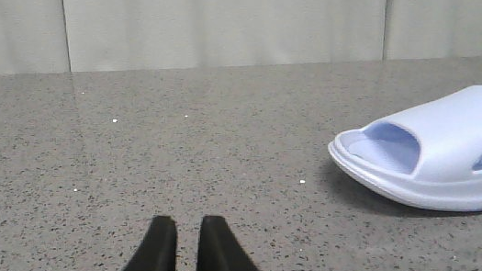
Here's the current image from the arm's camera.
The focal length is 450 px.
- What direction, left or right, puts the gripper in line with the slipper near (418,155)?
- Right, as far as I can tell.
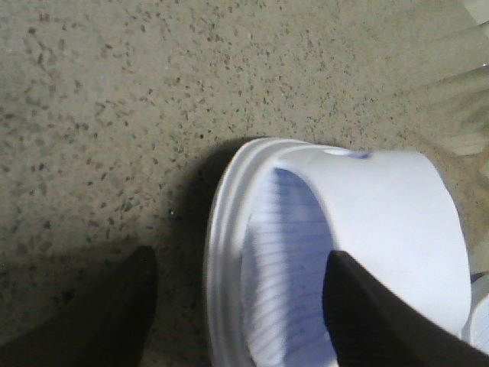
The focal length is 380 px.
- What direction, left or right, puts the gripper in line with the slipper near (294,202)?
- Right, as far as I can tell.
